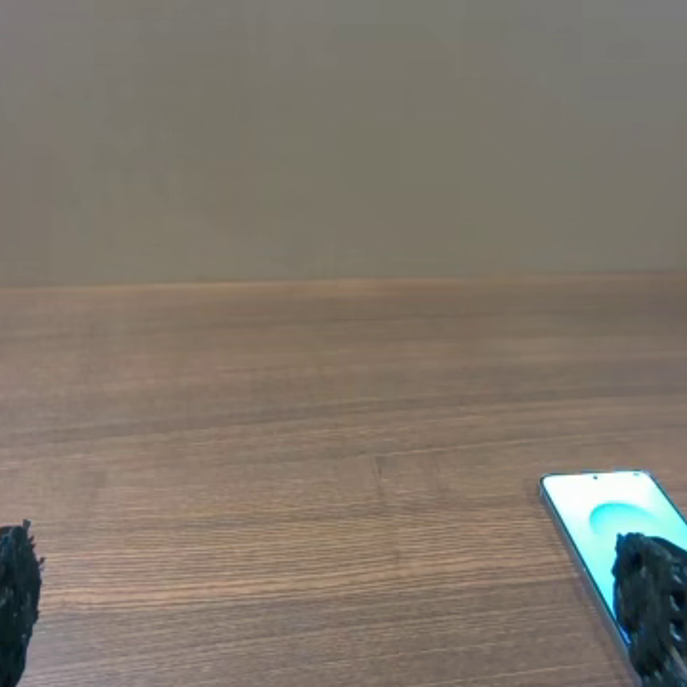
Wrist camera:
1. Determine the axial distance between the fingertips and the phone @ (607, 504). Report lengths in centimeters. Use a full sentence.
The axial distance from the jaws to the phone is 19.9 centimetres.
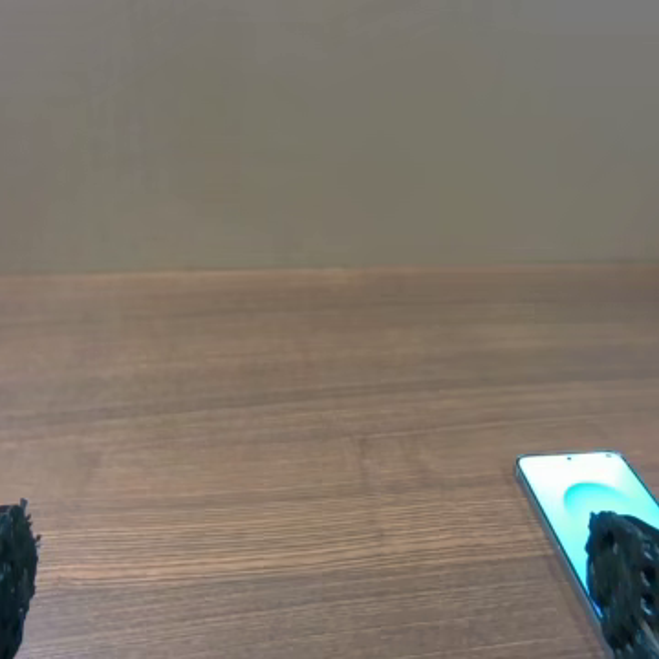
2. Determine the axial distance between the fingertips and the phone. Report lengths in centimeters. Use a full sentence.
The axial distance from the jaws to the phone is 20.0 centimetres.
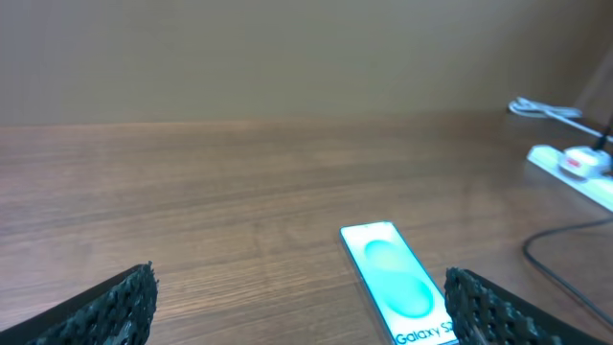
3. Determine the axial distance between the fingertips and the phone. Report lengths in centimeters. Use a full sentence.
The axial distance from the jaws to the phone is 14.3 centimetres.
